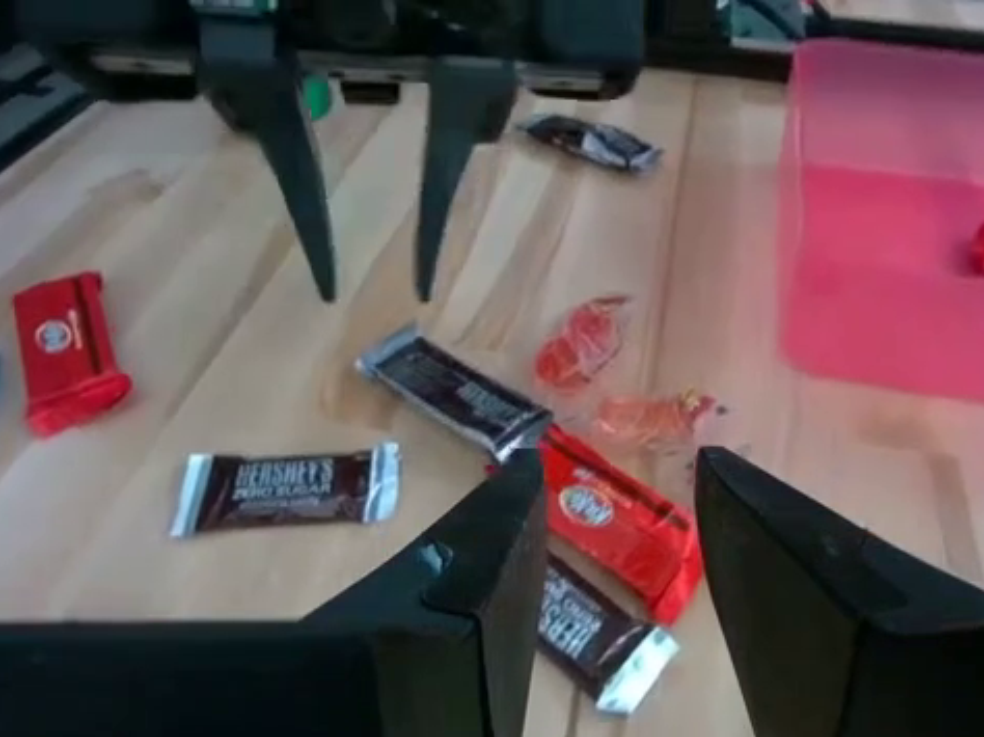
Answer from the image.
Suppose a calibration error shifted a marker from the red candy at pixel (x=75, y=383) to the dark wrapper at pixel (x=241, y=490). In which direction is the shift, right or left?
right

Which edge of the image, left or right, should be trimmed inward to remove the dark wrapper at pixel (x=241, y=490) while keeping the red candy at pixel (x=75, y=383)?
right

